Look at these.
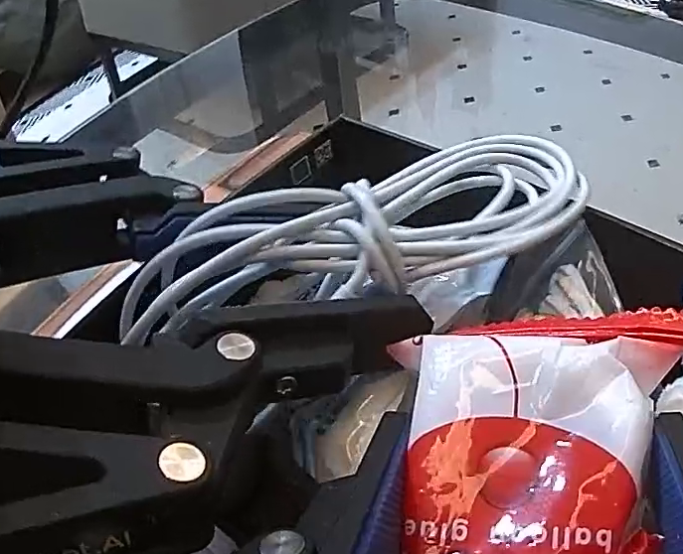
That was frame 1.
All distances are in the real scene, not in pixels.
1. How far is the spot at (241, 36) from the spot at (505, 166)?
about 37.9 centimetres
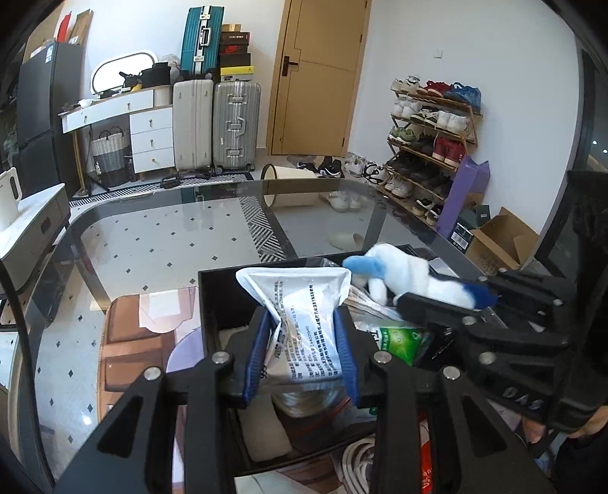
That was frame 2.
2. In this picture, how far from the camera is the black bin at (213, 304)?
about 14.3 centimetres
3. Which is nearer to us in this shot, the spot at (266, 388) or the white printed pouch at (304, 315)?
the spot at (266, 388)
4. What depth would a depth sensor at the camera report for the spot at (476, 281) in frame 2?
about 12.8 centimetres
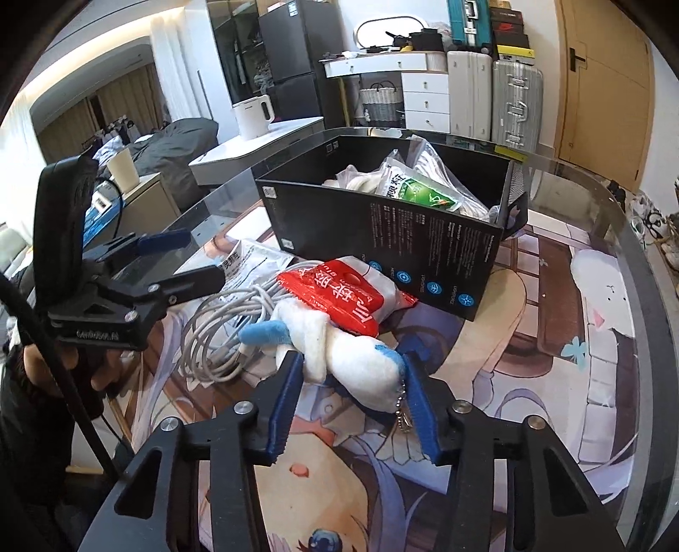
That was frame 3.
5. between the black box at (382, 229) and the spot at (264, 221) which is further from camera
the spot at (264, 221)
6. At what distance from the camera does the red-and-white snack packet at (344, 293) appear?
about 13.8 centimetres
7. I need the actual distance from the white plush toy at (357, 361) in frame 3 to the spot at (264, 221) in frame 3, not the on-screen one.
about 22.6 centimetres
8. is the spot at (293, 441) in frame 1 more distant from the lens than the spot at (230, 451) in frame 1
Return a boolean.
true
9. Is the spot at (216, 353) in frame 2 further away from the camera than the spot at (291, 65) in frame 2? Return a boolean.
false
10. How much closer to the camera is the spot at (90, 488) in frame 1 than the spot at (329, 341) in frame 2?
4.1 centimetres
